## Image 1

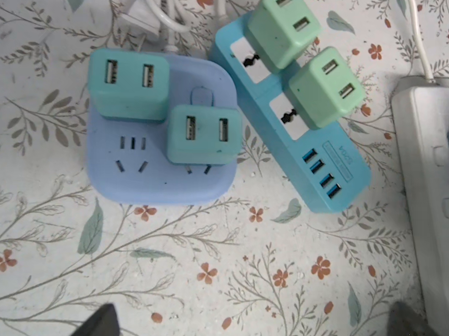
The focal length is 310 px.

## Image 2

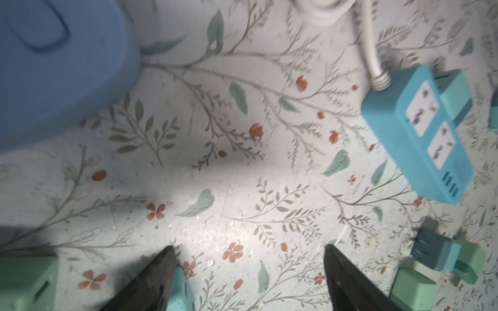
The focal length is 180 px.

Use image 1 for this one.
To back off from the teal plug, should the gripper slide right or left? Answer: right
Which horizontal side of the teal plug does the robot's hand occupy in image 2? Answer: left
